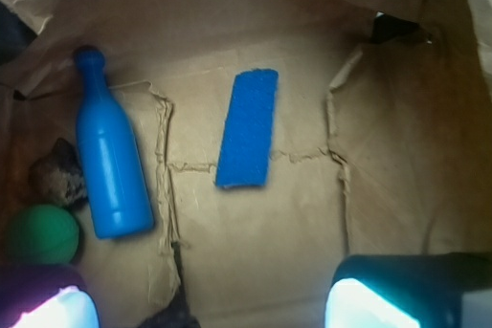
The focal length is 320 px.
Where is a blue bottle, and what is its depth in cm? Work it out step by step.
Pixel: (109, 162)
Endpoints: (76, 149), (134, 136)
Size in the image = √((134 - 76)² + (149 - 136)²) = 59 px
Actual size ≈ 3.2 cm
Depth = focal length × actual size / size in the image = 320 × 3.2 / 59 = 17.4 cm
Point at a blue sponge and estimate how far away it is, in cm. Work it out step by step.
Pixel: (248, 127)
Endpoints: (239, 186), (258, 69)
Size in the image = √((258 - 239)² + (186 - 69)²) = 119 px
Actual size ≈ 6.9 cm
Depth = focal length × actual size / size in the image = 320 × 6.9 / 119 = 18.6 cm
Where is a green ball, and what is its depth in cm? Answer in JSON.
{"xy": [44, 235], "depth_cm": 16.6}
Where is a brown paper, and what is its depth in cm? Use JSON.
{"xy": [275, 237], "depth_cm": 18.9}
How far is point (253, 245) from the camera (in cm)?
18.9
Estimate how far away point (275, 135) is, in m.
0.19
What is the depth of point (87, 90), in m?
0.18
